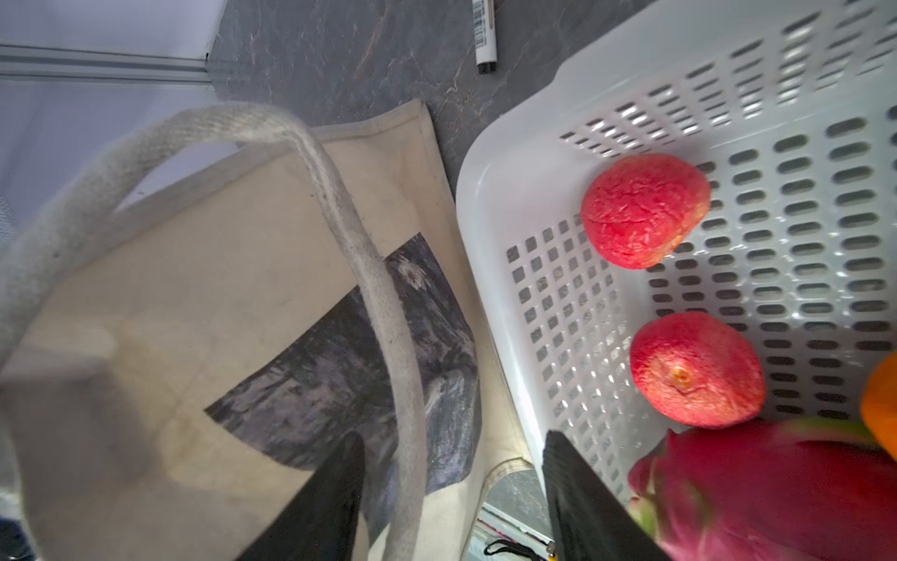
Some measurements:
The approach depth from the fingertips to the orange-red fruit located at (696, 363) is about 54 millimetres.
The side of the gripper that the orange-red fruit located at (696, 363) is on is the right.
